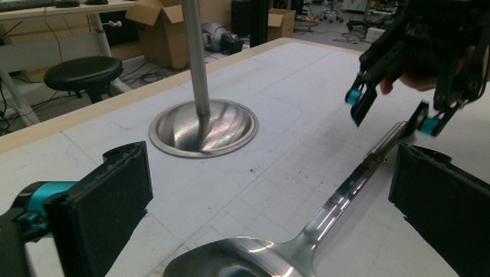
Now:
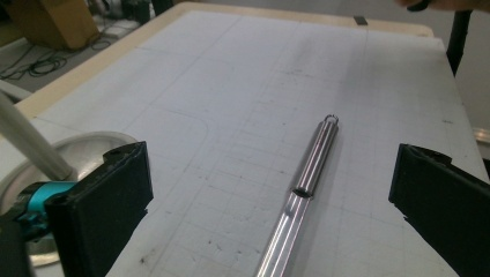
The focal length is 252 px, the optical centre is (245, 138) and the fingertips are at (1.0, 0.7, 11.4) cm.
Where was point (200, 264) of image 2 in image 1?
[292, 181]
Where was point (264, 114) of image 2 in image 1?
[348, 112]
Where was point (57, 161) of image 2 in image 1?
[207, 101]
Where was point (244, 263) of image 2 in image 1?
[325, 189]
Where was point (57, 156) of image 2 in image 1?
[207, 98]
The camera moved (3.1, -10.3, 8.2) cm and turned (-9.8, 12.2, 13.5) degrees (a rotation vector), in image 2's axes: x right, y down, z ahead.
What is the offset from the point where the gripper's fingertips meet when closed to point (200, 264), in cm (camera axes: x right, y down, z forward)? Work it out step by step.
Same point in image 1: (292, 181)
Lens distortion: small
Corrected for the turn = (292, 181) rotated by (9.8, -12.2, -13.5) degrees = (241, 132)
Disparity in y = 132 - 264 = -132 px
Pixels from centre = 132 - 138 = -6 px
Depth = (focal length * move down - pixels from centre * move ahead) / disparity = (252 * (-10.3) - (-6) * 8.2) / (-132) = (-2595.6 - (-49.2)) / (-132) = -2546.4 / (-132) = 19.3 cm
Right of the camera: about -3.4 cm
Down from the camera: about 9.8 cm
From the fingertips = (right, down, depth) - fingertips = (-3.4, 9.8, 19.3) - (1.0, 0.7, 11.4) = (-4.4, 9.1, 7.9) cm
Would closing now pinch that exact spot? no
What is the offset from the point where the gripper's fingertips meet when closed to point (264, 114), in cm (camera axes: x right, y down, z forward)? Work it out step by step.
Same point in image 1: (348, 112)
Lens distortion: small
Corrected for the turn = (348, 112) rotated by (9.8, -12.2, -13.5) degrees = (279, 53)
Disparity in y = 53 - 114 = -61 px
Pixels from centre = 53 - 138 = -85 px
Depth = (focal length * move down - pixels from centre * move ahead) / disparity = (252 * (-10.3) - (-85) * 8.2) / (-61) = (-2595.6 - (-697)) / (-61) = -1898.6 / (-61) = 31.1 cm
Right of the camera = (x - centre x) * depth / focal length = (264 - 245) * 31.1 / 252 = 2.3 cm
Down from the camera = (y - centre y) * depth / focal length = (114 - 138) * 31.1 / 252 = -3.0 cm
From the fingertips = (right, down, depth) - fingertips = (2.3, -3.0, 31.1) - (1.0, 0.7, 11.4) = (1.3, -3.7, 19.7) cm
Would closing now pinch that exact spot? no
